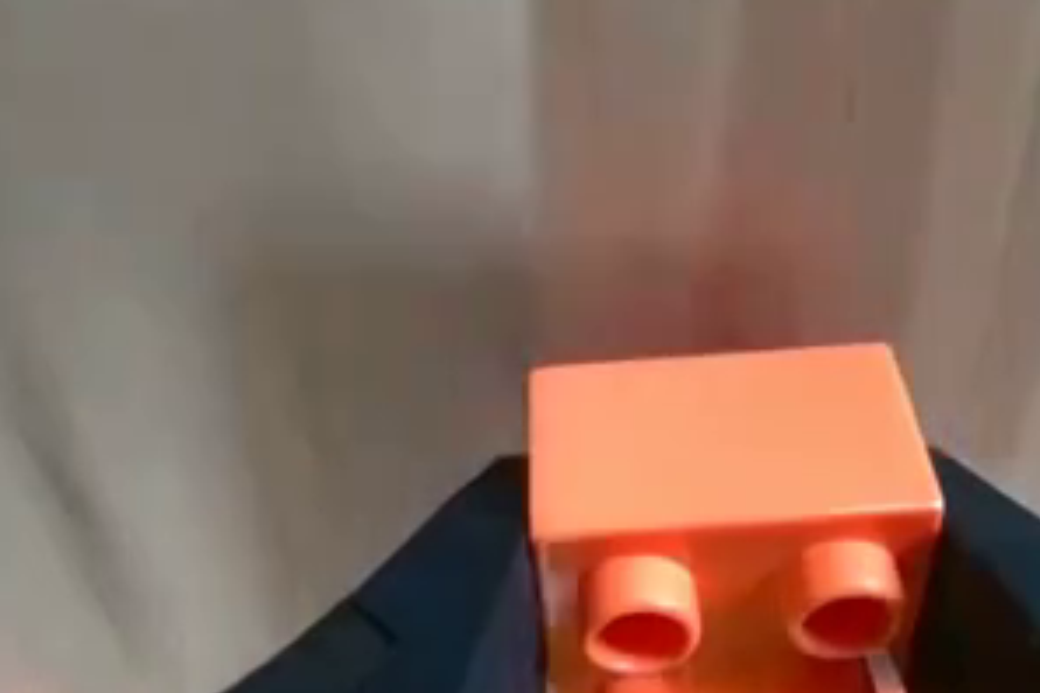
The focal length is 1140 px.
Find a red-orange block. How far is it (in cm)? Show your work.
Pixel: (737, 509)
Endpoints: (550, 650), (910, 625)
Size in the image = sqrt((910 - 550)^2 + (650 - 625)^2) = 361 px
True size ≈ 2.9 cm
Depth = focal length * true size / size in the image = 1140 * 2.9 / 361 = 9.2 cm
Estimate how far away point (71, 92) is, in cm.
10.1
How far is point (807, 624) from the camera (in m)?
0.09
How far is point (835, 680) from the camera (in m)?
0.10
